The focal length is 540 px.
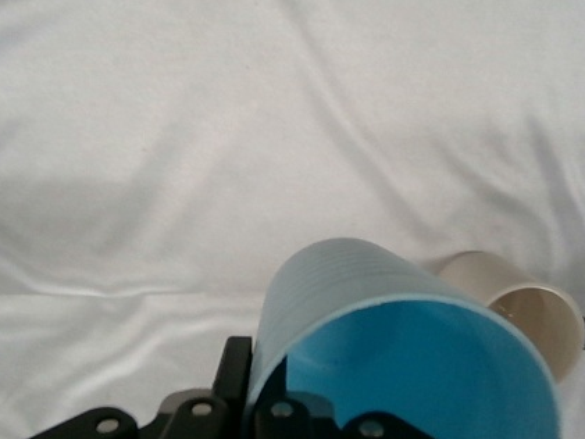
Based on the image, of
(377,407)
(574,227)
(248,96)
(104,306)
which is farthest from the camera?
(574,227)

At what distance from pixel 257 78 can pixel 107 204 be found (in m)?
0.15

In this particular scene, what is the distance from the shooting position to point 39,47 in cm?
39.0

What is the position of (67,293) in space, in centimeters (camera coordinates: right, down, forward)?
(-18.2, 6.0, 43.9)

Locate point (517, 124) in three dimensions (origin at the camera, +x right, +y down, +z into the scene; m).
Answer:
(0.188, -0.080, 0.445)

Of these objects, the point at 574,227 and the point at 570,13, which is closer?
the point at 570,13

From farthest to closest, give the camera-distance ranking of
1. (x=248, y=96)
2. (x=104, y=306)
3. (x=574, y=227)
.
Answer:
(x=574, y=227) > (x=104, y=306) > (x=248, y=96)

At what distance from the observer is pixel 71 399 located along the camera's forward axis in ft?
1.52

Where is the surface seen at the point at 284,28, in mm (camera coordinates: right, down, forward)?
(-7, -147, 405)

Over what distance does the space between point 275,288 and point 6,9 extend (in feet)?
1.08

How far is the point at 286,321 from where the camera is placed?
5.75 inches

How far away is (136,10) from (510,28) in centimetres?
29.5

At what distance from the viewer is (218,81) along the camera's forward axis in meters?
0.41

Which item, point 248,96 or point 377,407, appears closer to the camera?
point 377,407

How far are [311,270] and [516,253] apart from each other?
0.35 metres

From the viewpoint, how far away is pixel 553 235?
474 mm

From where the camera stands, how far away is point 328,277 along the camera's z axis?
16.0cm

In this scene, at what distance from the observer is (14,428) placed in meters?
0.46

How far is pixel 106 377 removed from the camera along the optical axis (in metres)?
0.46

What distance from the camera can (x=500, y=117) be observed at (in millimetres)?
442

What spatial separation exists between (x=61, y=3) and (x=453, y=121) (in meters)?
0.32

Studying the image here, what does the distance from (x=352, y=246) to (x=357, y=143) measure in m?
0.25

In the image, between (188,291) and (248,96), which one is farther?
(188,291)
